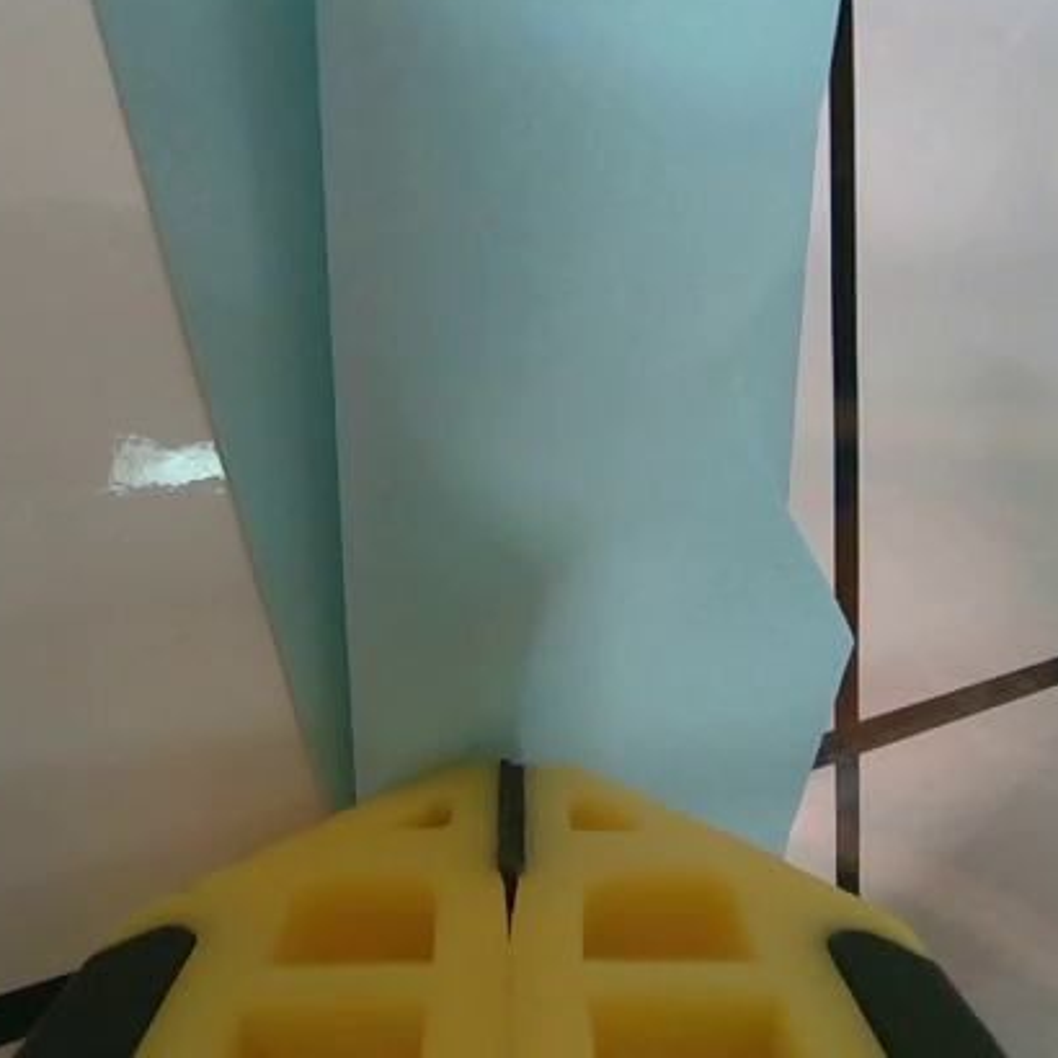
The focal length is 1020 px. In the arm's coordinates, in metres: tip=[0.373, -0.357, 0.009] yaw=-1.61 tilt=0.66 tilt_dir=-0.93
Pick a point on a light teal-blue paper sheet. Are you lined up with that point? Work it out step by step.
Light teal-blue paper sheet: at (571, 19)
Spot straight below the gripper: (497, 806)
Offset right in the image ≈ 0.006 m
Offset up in the image ≈ 0.073 m
Image right, in the arm's axes = (cos(yaw), sin(yaw)) = (cos(-1.61), sin(-1.61)) = (-0.039, -0.999)
Image up, in the arm's axes = (-sin(yaw), cos(yaw)) = (0.999, -0.039)
Move = offset right × image right + offset up × image up = 0.006 × (-0.039, -0.999) + 0.073 × (0.999, -0.039) = (0.073, -0.009) m
Target = tip + move = (0.373, -0.357) + (0.073, -0.009) = (0.446, -0.366) m
Length of the move = √(0.073² + (-0.009)²) = 0.074 m
Lined up (within 0.02 m)? 0.074 ≥ 0.02, so no
